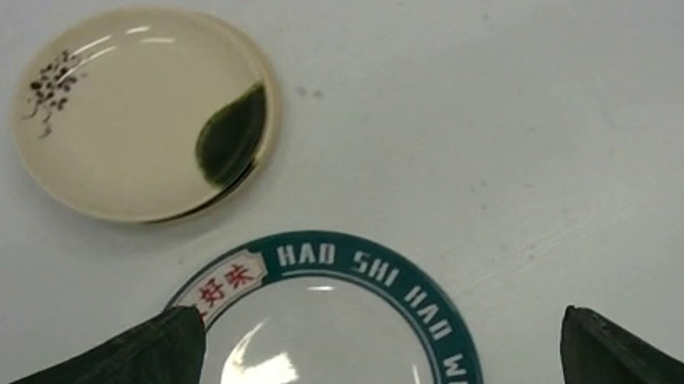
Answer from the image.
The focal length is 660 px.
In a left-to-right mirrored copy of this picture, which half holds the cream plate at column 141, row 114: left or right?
right
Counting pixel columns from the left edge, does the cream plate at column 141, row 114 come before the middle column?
yes
